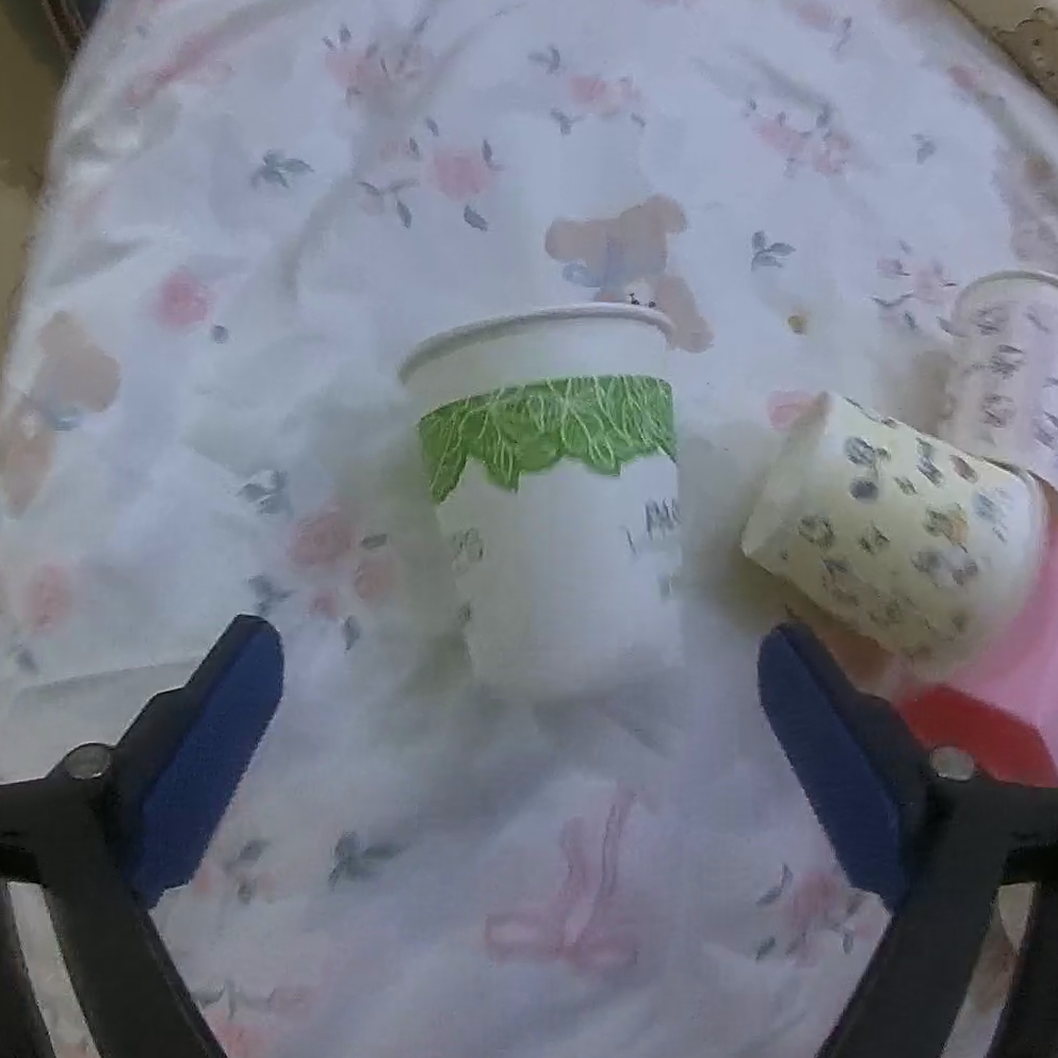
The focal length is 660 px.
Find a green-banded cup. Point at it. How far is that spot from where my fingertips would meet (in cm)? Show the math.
Where the fingertips would meet: at (517, 621), depth ≈ 13.1 cm
Green-banded cup: at (552, 501), depth ≈ 13.4 cm
Ahead = object depth - fingertip depth = 13.4 - 13.1 = 0.3 cm
Right of the fingertips ≈ 0.7 cm
Down from the fingertips ≈ -2.4 cm
Straight-line distance = sqrt(ahead^2 + right^2 + down^2) = sqrt(0.3^2 + 0.7^2 + (-2.4)^2) = 2.5 cm
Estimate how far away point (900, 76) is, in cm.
26.8
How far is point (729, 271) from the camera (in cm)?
22.4
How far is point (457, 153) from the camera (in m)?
0.219
